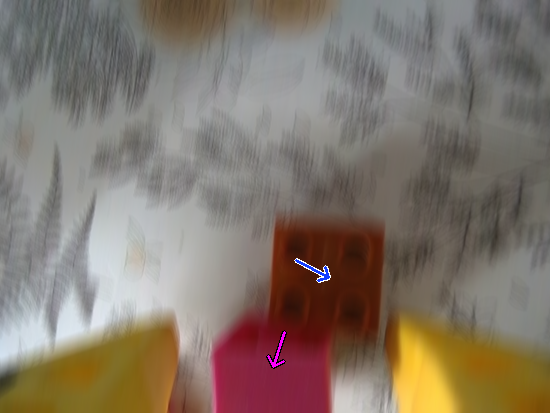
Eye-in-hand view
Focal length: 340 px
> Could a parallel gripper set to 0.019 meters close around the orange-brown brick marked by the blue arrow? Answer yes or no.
no
